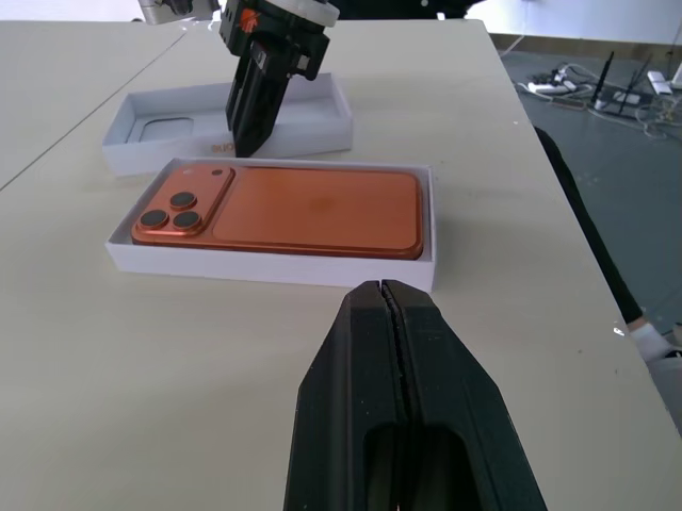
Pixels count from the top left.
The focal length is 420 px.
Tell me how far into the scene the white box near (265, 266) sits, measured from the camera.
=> About 220 mm
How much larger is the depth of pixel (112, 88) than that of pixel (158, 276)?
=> About 199 mm
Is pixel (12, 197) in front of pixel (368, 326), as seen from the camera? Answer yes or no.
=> No
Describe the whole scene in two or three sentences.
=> An orange phone with three camera lenses lies back-up in an open white box on a pale tabletop, with another white box part behind it. A black gripper points in from the bottom of the view, and a second dark robot gripper reaches down near the boxes from the top. To the right, past the table's edge, cables and electronic devices sit on a grey floor.
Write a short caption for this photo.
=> Robot grippers beside a boxed orange phone
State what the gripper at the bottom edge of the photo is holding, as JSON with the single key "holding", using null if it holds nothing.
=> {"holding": null}
